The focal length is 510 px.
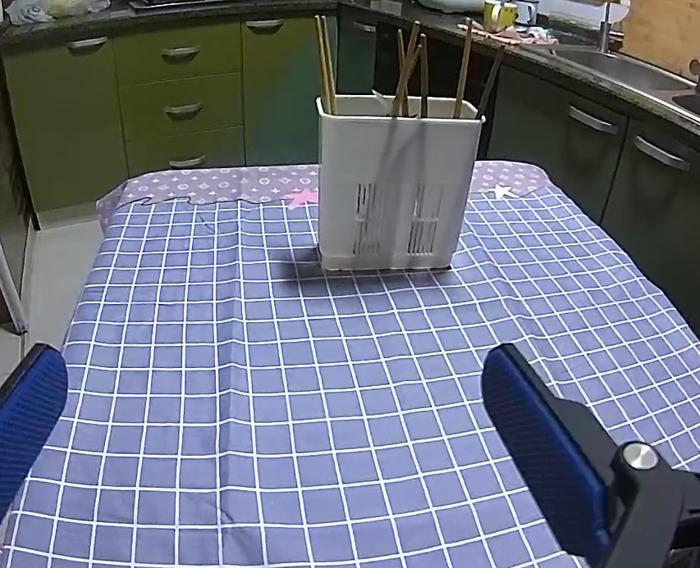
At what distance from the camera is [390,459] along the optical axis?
332mm

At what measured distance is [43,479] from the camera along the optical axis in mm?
277

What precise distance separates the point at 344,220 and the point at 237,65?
1.52 meters

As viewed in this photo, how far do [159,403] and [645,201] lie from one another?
957mm

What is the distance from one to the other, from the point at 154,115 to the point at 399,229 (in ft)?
5.04

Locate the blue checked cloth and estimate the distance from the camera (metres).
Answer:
(279,452), 0.328 metres

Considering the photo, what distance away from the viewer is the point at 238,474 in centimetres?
31.0

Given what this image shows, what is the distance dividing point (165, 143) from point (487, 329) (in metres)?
1.67

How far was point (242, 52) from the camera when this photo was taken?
1.69 metres

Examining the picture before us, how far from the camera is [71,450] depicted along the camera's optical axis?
11.82 inches

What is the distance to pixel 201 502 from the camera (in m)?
0.29

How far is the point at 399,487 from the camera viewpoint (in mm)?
315

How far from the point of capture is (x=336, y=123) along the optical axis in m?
0.40

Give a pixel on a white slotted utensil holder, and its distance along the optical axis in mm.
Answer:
(394, 197), 449 mm

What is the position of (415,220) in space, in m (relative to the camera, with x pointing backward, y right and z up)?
(-0.467, 0.062, 0.058)

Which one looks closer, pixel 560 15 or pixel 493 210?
pixel 493 210

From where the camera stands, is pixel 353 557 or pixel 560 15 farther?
pixel 560 15

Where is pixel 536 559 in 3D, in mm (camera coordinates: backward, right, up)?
(-271, 123, -177)

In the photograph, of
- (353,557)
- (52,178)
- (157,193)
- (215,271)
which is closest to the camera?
(353,557)
